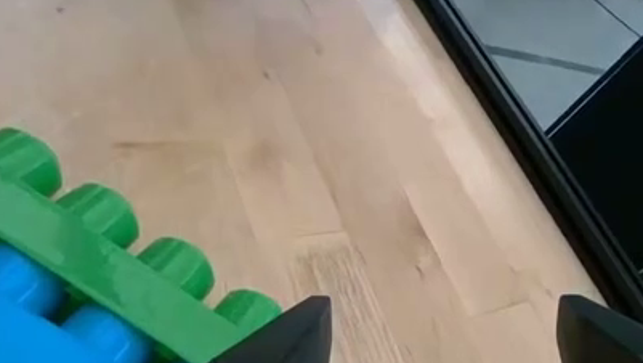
Q: which one is more distant the surface at (x=173, y=227) or the surface at (x=635, y=57)
A: The surface at (x=635, y=57) is deeper.
Q: Judging by depth only, is the surface at (x=512, y=111) nearer to the viewer than the surface at (x=93, y=350)? Reply YES or NO.
A: NO.
Q: Say how much deeper the surface at (x=586, y=143) sits than the surface at (x=534, y=354). (Unit: centimetres)
A: It's 110.3 cm farther away.
Q: From where this photo was taken, how far away is the surface at (x=488, y=334) in centimetres?
A: Around 24.5 cm.
Q: Say how far the surface at (x=635, y=57) is from the surface at (x=534, y=354). (Unit: centimetres)
A: About 128.8 cm.
Q: distance from the surface at (x=93, y=350) to the surface at (x=173, y=227) in centimetres?
A: I'd say 7.6 cm.
Q: How much is the distance from the surface at (x=512, y=111) to the surface at (x=586, y=143) in centimetres?
A: My estimate is 114.9 cm.
